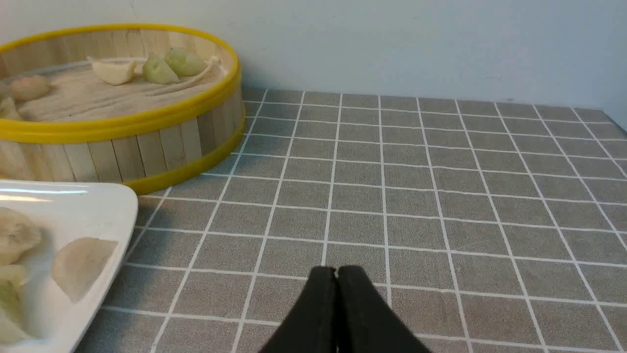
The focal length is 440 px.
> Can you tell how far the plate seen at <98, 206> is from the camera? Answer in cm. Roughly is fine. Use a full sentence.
Along the camera's viewing axis, the plate seen at <98, 206> is 34 centimetres out.
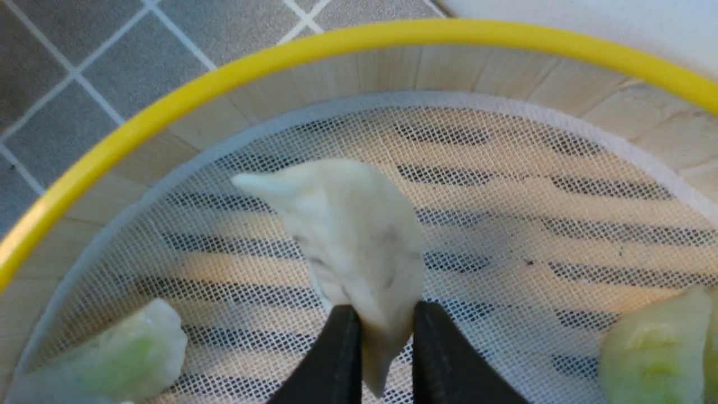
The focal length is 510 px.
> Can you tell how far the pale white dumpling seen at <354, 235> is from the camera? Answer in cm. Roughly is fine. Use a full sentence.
Along the camera's viewing axis, the pale white dumpling seen at <354, 235> is 11 centimetres out.
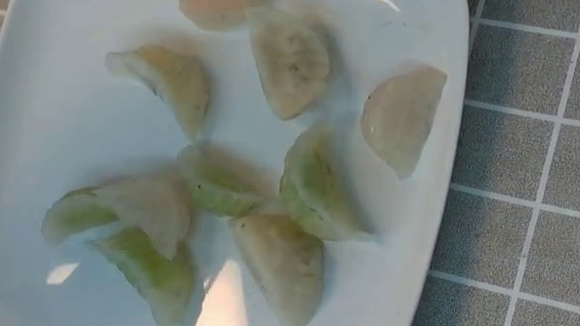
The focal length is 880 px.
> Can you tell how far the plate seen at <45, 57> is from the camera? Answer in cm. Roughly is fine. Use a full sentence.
Along the camera's viewing axis, the plate seen at <45, 57> is 46 centimetres out.
